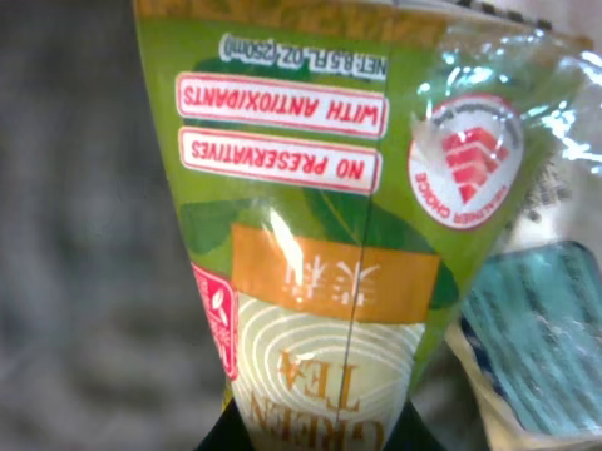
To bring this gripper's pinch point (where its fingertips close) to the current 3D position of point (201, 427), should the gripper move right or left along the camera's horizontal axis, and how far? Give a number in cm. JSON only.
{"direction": "left", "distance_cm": 3.8}

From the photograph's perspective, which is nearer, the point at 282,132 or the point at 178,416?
the point at 282,132

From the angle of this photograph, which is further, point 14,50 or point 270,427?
point 14,50

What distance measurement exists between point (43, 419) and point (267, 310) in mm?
121

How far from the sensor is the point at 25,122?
110 millimetres

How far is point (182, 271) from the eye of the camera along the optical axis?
0.124 m

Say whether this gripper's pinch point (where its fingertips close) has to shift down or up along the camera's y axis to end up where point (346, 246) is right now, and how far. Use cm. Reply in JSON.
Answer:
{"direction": "up", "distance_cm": 3.1}

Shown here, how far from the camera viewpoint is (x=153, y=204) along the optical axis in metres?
0.118

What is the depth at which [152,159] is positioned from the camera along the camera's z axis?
0.376ft

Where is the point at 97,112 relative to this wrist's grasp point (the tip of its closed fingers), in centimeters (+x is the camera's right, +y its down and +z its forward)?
(-5.8, -6.4, 1.5)

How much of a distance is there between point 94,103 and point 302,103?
80 mm

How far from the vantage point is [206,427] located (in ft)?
0.458

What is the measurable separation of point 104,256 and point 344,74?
96mm

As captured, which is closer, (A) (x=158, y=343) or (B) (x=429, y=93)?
(B) (x=429, y=93)

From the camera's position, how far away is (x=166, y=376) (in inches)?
5.24

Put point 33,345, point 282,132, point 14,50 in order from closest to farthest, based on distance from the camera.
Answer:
point 282,132 < point 14,50 < point 33,345

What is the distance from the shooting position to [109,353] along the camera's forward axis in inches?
5.09

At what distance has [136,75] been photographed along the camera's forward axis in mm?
109

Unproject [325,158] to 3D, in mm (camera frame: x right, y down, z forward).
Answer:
(3, -9, 54)

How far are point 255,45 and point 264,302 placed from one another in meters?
0.035

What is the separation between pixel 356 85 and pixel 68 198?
96mm

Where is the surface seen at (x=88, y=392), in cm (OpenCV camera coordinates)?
(-6.8, 5.3, 13.3)

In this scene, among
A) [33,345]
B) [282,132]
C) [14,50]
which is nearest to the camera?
[282,132]

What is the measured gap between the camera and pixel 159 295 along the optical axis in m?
0.126

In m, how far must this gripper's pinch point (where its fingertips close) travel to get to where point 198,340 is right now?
0.051

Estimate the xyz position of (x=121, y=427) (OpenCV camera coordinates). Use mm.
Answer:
(-59, 67, 137)

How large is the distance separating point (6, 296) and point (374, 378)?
116 mm
